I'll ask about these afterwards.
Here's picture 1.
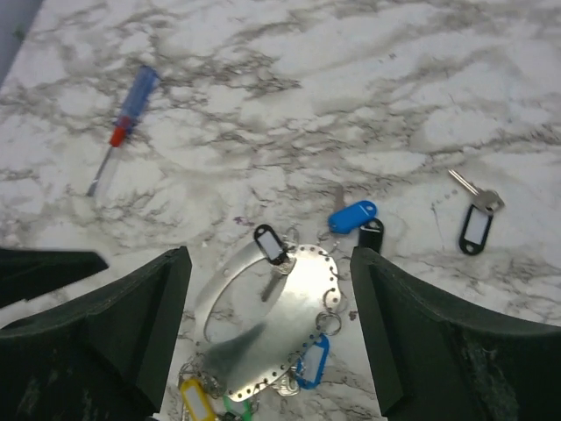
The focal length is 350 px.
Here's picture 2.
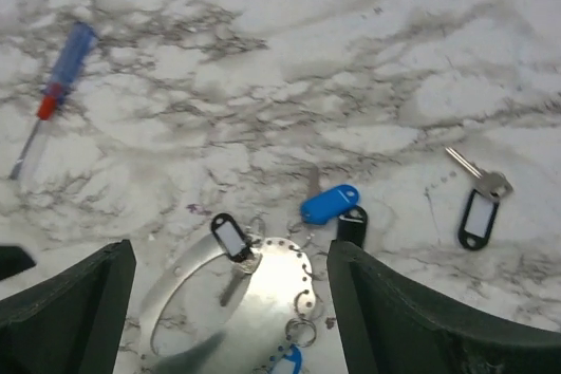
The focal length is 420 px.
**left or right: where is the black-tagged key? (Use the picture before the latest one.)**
right

